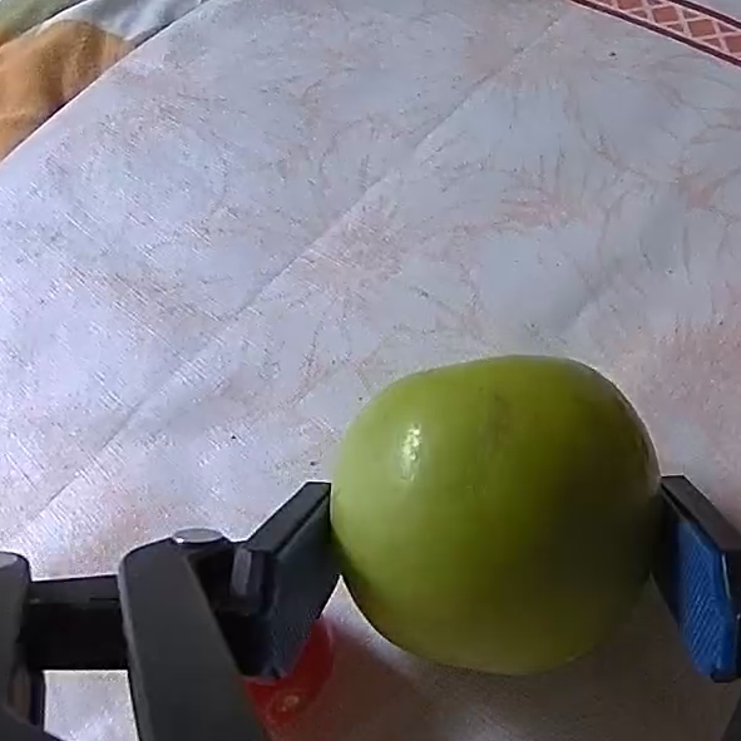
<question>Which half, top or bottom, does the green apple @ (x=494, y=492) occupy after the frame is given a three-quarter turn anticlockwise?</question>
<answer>Bottom.</answer>
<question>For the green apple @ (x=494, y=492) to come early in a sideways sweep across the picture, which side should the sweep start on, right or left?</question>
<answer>Right.</answer>
